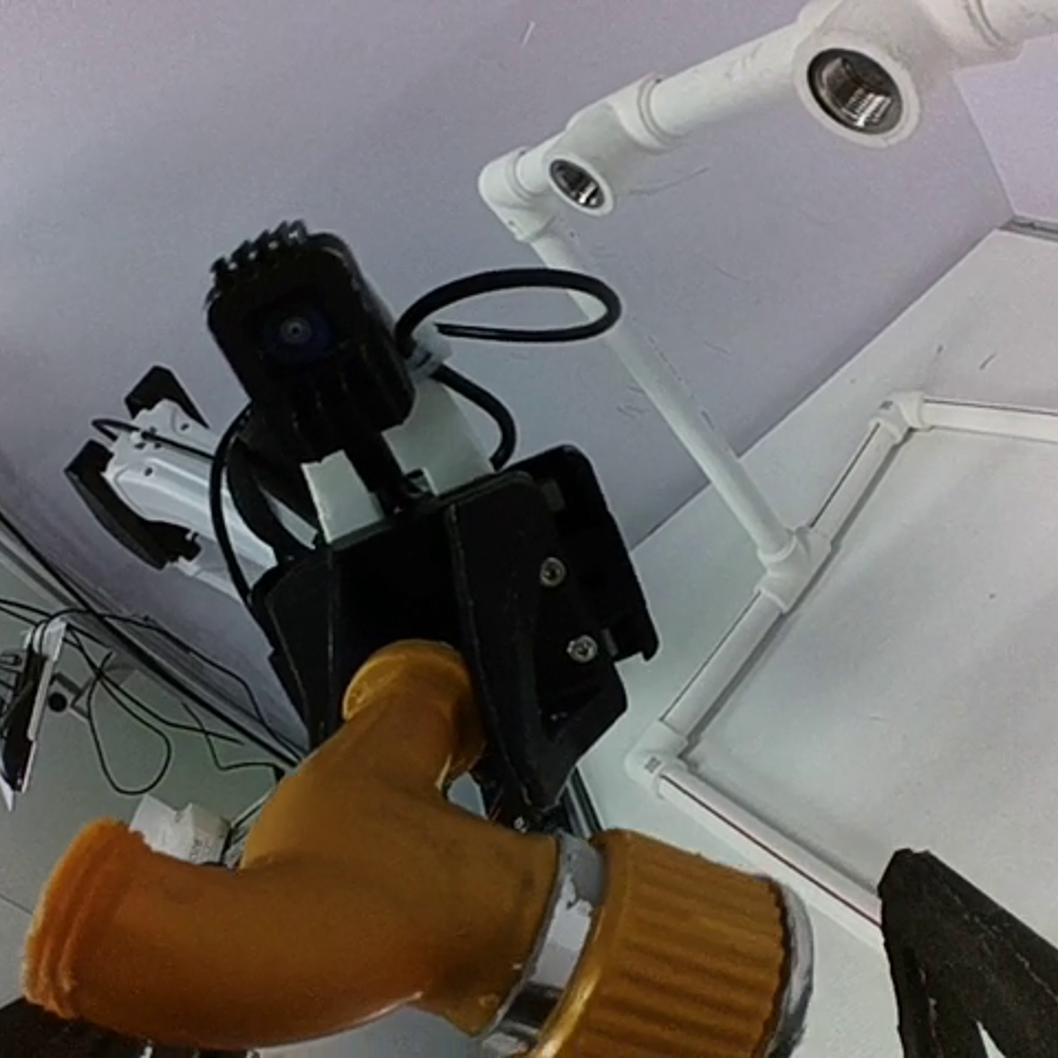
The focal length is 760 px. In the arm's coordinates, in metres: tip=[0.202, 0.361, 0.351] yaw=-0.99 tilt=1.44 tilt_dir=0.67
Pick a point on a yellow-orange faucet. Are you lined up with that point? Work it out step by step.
Yellow-orange faucet: pixel (375, 898)
Where the gripper would land if lowered straight down: (580, 910)
Offset right in the picture ~ -0.005 m
Offset up in the picture ~ -0.009 m
Picture right, in the arm's axes = (cos(yaw), sin(yaw)) = (cos(-0.99), sin(-0.99)) = (0.549, -0.836)
Picture up, in the arm's axes = (-sin(yaw), cos(yaw)) = (0.836, 0.549)
Move = offset right * picture right + offset up * picture up = -0.005 * (0.549, -0.836) + (-0.009) * (0.836, 0.549) = (-0.010, -0.001) m
New position = tip + move = (0.202, 0.361) + (-0.010, -0.001) = (0.192, 0.360) m
Distance to move = sqrt((-0.010)**2 + (-0.001)**2) = 0.010 m
Lined up (within 0.02 m)? 0.010 < 0.02, so yes
